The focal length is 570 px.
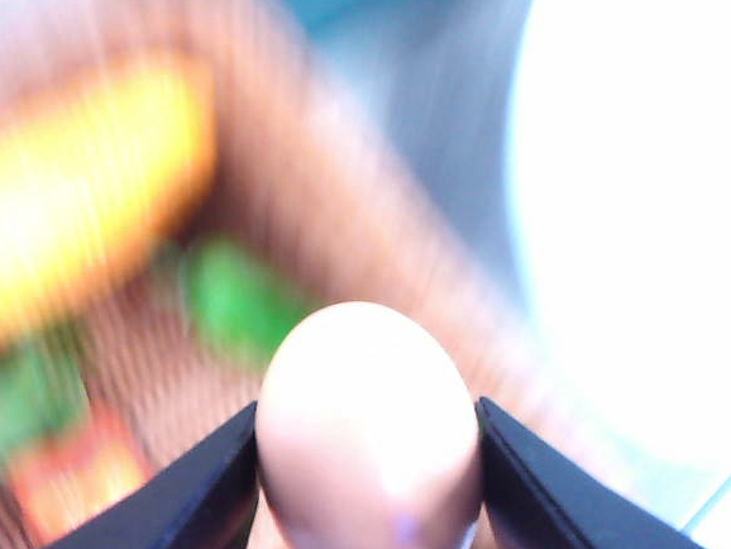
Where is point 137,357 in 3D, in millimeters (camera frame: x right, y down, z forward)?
(-96, 35, 245)

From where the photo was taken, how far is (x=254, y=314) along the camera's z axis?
0.738ft

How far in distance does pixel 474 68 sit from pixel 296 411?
0.859 feet

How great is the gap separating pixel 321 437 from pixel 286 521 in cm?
1.7

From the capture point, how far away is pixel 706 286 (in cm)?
30.2

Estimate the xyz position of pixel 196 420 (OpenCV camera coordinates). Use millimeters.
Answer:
(-71, 61, 244)

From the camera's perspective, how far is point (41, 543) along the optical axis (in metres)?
0.201

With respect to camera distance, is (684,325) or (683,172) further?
(683,172)

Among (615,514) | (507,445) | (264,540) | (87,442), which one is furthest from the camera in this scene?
(264,540)

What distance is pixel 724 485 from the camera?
0.279 metres

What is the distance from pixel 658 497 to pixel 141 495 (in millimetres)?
267

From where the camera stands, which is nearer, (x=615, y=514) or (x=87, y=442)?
(x=615, y=514)

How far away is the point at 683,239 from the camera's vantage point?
308 millimetres

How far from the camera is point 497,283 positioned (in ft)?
0.951

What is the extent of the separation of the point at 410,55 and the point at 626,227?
0.148m

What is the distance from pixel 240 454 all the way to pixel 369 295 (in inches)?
5.31

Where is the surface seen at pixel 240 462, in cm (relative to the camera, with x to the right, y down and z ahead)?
(-2.2, 3.3, 10.2)

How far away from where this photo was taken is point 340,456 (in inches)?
3.77

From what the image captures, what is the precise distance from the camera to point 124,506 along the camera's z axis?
83mm

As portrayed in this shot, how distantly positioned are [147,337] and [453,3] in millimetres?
236

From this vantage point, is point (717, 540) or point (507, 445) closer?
point (507, 445)

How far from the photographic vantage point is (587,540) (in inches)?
2.89

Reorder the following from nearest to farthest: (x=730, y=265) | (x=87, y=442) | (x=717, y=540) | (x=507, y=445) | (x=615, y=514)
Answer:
(x=615, y=514)
(x=507, y=445)
(x=87, y=442)
(x=717, y=540)
(x=730, y=265)
